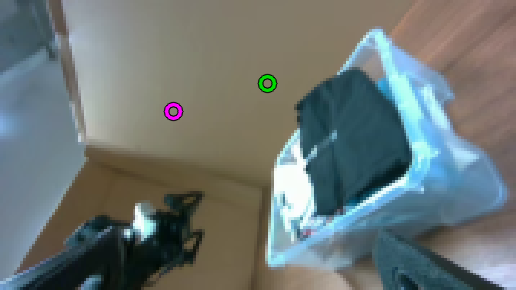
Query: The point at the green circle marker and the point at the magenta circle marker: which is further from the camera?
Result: the point at the magenta circle marker
